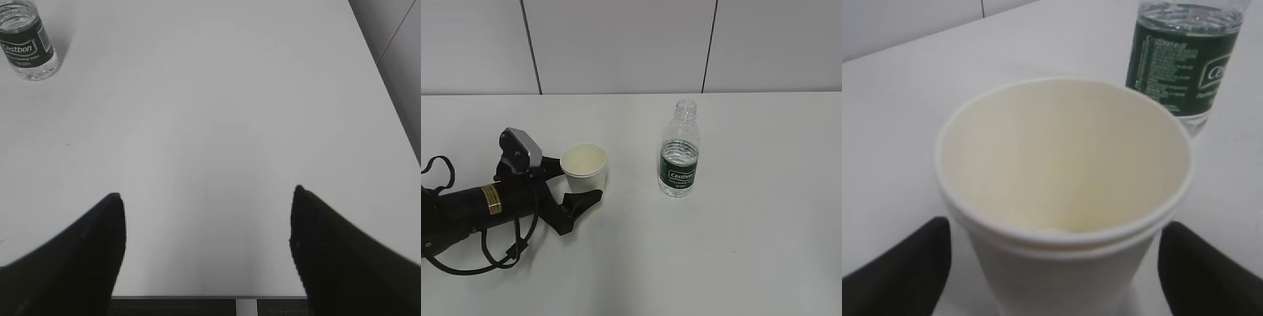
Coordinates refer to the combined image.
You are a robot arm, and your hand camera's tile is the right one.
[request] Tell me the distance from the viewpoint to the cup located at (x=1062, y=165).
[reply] roughly 14 cm
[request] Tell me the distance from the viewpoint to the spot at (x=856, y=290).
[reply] roughly 7 cm
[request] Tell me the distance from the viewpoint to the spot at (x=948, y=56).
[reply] roughly 35 cm
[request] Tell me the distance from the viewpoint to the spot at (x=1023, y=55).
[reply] roughly 35 cm
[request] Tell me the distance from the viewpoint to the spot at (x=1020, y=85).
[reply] roughly 12 cm
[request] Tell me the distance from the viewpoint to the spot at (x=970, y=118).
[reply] roughly 11 cm
